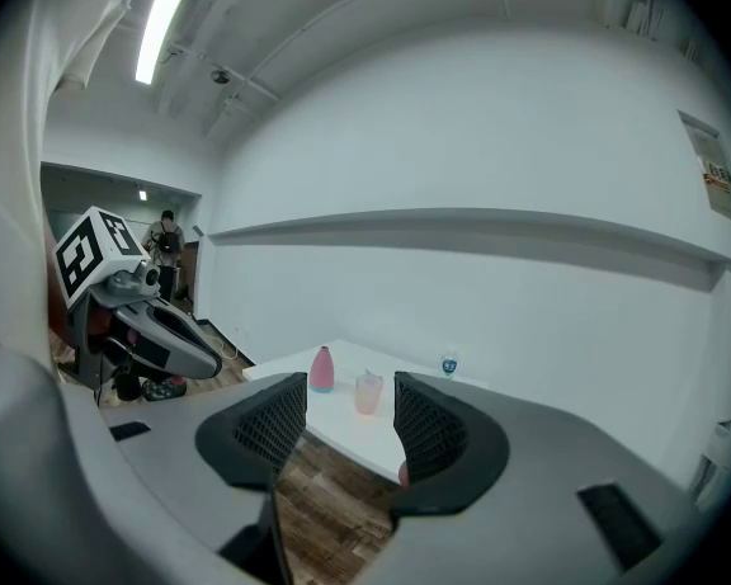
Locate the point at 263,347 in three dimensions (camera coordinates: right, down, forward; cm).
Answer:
(-100.6, 55.8, 173.4)

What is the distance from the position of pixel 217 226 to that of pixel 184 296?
3187 millimetres

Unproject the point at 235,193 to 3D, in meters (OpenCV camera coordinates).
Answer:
(-1.627, -1.237, 1.921)

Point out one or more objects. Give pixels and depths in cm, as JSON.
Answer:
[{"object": "container", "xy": [322, 371], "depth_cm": 59.7}, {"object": "cup", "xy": [368, 395], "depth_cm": 51.1}]

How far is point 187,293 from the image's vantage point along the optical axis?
3816 mm

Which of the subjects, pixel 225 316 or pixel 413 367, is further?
pixel 225 316

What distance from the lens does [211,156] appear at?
227.3cm

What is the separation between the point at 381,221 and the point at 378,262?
0.24m

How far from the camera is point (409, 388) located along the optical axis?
9.8 cm

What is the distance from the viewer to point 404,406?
0.334ft

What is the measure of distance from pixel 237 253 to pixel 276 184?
1.18m

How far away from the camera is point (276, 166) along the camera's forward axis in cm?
143.2

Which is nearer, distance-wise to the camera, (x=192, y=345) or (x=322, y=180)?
(x=192, y=345)

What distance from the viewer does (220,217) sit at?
7.125 feet

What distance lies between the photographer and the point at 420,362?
3.112 feet

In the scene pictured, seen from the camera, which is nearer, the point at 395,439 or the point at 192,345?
the point at 192,345

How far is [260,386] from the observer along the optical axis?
0.276 feet

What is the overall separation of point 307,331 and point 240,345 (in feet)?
4.30
